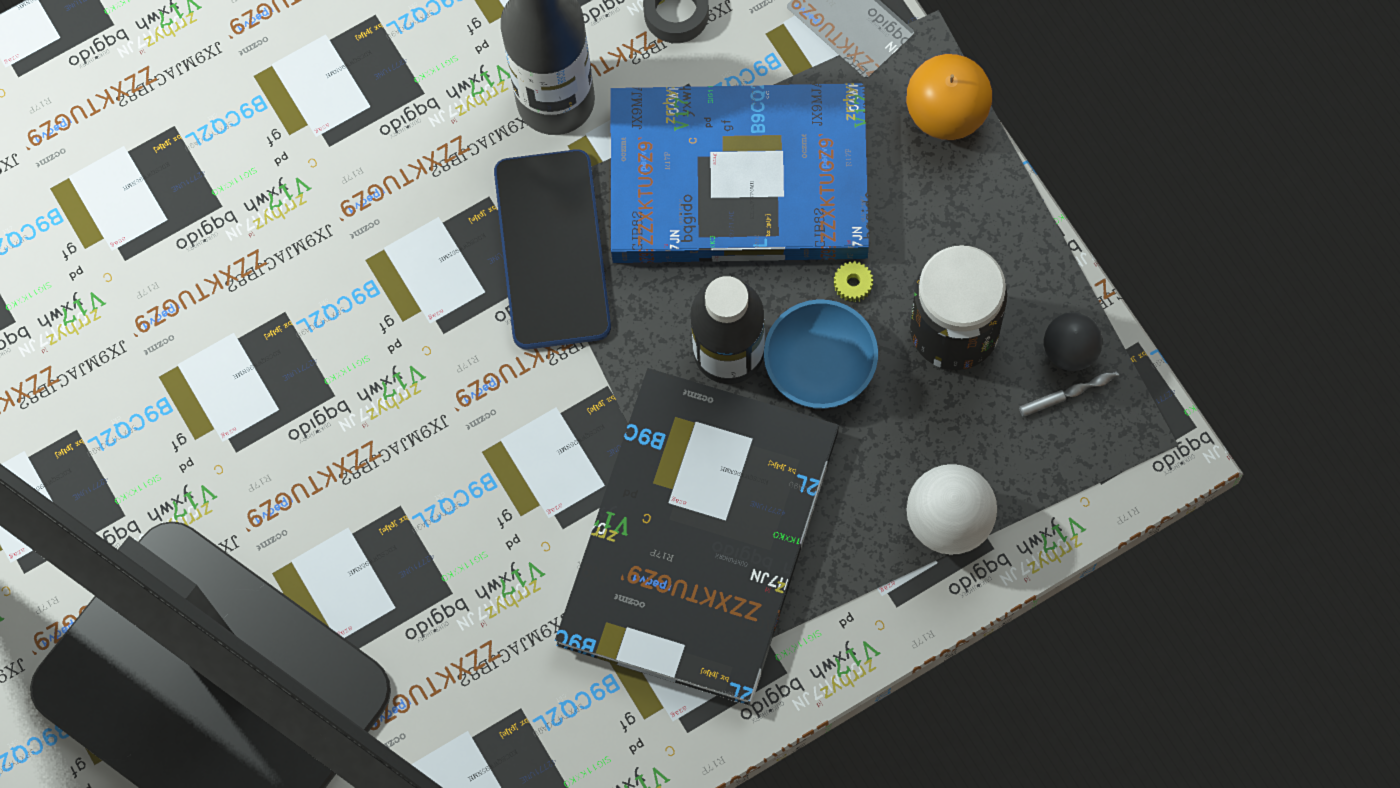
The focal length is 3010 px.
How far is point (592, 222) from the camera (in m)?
2.242
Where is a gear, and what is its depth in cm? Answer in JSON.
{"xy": [851, 290], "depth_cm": 222.1}
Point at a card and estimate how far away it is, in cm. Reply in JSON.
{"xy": [855, 29], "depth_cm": 229.3}
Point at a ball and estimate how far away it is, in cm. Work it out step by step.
Position in the image: (1073, 341)
Opposite edges: (1044, 341), (1102, 341)
Size in pixels = 1102 - 1044 = 58 px
True size ≈ 4.2 cm
Depth = focal length · true size / size in pixels = 3010 · 4.2 / 58 = 218.0 cm
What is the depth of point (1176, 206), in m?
3.126
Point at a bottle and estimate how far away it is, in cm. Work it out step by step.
Position in the image: (728, 330)
Opposite edges: (692, 330), (763, 330)
Size in pixels = 763 - 692 = 71 px
True size ≈ 5.0 cm
Depth = focal length · true size / size in pixels = 3010 · 5.0 / 71 = 212.0 cm
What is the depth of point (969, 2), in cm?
320.1
